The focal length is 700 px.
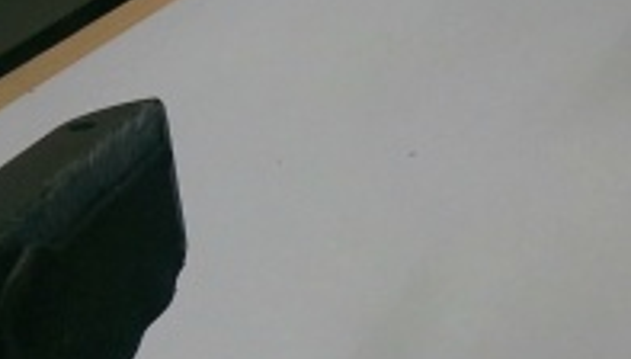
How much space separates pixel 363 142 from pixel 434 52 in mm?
77

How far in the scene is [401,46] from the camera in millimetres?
376

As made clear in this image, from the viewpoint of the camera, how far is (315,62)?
0.390 meters

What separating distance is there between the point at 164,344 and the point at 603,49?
230 millimetres

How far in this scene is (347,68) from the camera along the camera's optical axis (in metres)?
0.373

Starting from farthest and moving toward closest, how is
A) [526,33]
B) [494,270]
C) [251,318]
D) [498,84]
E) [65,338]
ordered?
[526,33] → [498,84] → [251,318] → [494,270] → [65,338]

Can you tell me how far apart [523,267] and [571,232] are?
0.023 m

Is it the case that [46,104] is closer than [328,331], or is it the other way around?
[328,331]

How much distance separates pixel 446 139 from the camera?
0.299 meters

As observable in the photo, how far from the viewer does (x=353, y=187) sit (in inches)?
11.64

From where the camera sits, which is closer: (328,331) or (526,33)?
(328,331)

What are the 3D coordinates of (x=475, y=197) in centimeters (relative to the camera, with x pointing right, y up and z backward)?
(6.3, -0.7, -26.6)

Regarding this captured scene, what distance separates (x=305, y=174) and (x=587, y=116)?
0.411ft

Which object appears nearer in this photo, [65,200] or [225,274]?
[65,200]

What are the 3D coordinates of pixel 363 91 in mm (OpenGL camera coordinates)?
(25, 44, -351)

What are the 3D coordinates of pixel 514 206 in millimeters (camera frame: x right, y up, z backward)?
(75, -10, -256)

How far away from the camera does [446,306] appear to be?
0.231 m

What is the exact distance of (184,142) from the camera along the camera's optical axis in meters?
0.366

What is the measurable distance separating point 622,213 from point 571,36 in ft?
0.428

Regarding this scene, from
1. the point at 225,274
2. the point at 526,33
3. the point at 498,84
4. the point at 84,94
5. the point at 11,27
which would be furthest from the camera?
the point at 11,27

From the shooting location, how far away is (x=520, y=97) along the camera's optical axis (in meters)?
0.307

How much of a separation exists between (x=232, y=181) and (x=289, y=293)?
8.2 centimetres

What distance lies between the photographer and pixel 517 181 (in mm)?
265
